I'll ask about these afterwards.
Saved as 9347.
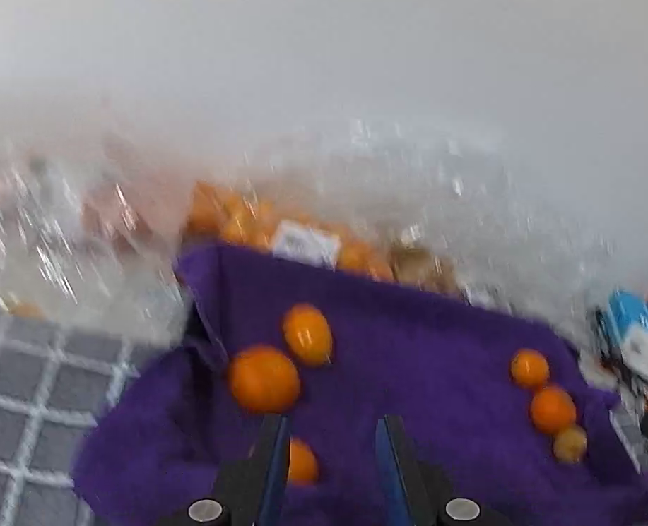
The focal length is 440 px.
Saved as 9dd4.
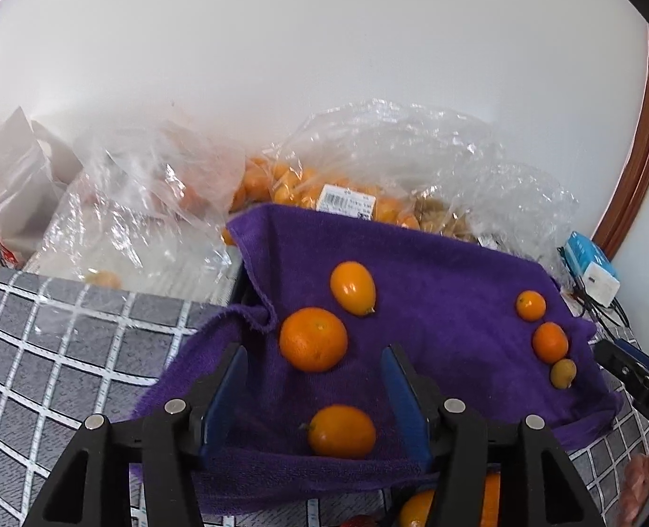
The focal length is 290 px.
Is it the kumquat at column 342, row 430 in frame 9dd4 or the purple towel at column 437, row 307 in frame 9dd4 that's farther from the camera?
The purple towel.

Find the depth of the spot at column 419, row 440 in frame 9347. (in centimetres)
25.5 cm.

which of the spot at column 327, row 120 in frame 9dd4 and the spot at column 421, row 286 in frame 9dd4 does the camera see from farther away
The spot at column 327, row 120 in frame 9dd4.

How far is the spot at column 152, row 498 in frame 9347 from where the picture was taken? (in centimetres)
14.1 cm.

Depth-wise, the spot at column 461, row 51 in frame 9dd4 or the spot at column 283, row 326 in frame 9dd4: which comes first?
The spot at column 283, row 326 in frame 9dd4.

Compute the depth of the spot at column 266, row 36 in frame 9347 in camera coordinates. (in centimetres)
40.1 cm.

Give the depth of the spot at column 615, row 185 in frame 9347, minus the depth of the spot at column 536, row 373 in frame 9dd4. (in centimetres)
31.9 cm.

